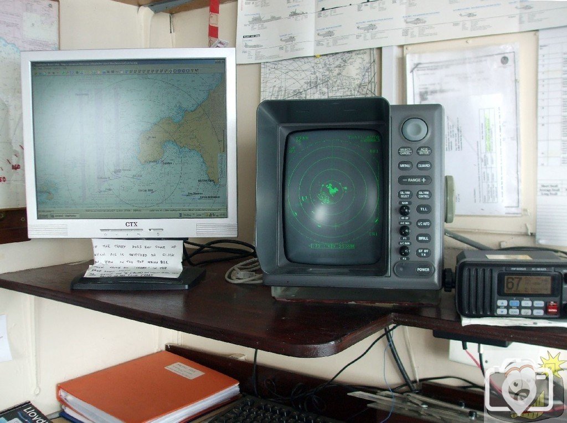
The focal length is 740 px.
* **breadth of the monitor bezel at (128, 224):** 0.4 m
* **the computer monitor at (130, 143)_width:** 0.4 m
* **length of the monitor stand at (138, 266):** 0.2 m
